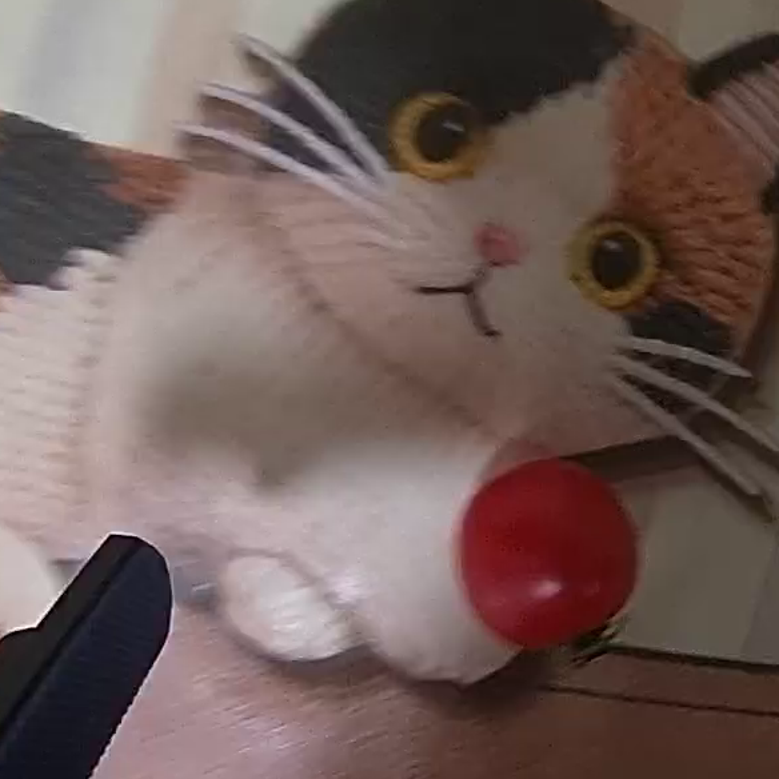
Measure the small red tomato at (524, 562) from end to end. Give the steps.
True size ≈ 3.0 cm
Edges: (462, 588), (631, 519)
Size in the image = √((631 - 462)² + (588 - 519)²) = 183 px
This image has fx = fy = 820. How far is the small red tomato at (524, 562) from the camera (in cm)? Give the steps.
Depth = focal length × true size / size in the image = 820 × 3.0 / 183 = 13.4 cm
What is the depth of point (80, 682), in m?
0.08
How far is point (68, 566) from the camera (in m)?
0.14
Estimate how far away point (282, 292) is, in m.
0.15
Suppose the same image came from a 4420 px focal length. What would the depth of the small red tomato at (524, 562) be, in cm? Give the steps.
Depth = focal length × true size / size in the image = 4420 × 3.0 / 183 = 72.5 cm
